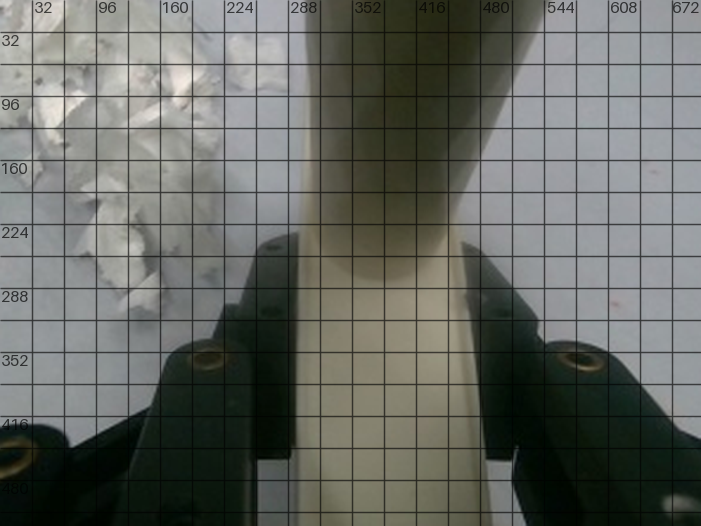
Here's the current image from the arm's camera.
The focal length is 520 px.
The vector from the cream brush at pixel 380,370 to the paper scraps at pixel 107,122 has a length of 17.3 centimetres.
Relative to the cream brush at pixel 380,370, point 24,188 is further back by 10.1 centimetres.
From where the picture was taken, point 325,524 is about 6.8 centimetres away.
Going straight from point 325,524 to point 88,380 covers 11.8 centimetres.
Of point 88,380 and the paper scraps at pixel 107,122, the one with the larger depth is the paper scraps at pixel 107,122.
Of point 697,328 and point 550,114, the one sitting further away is point 550,114.
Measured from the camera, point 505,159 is 23.3 centimetres away.
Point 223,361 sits 7.2 centimetres from the camera.
